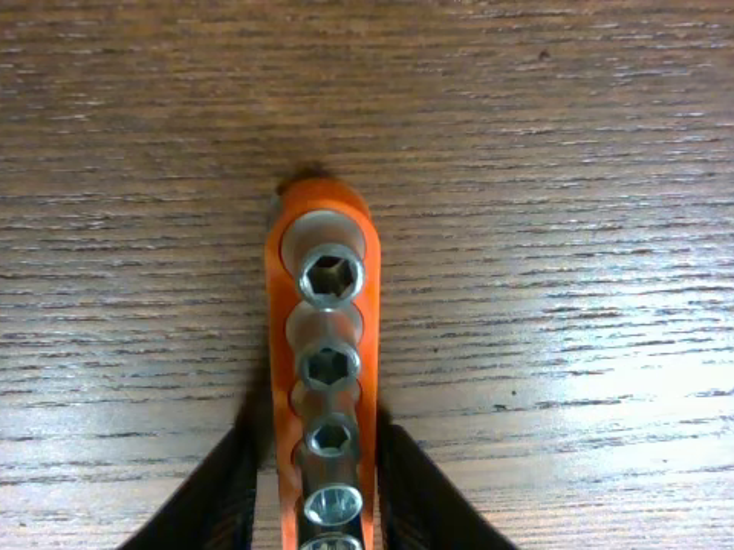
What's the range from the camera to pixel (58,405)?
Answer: Approx. 8.6 cm.
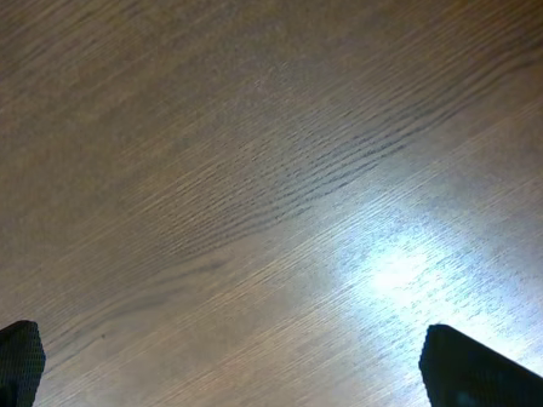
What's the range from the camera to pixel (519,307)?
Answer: Approx. 36.3 cm.
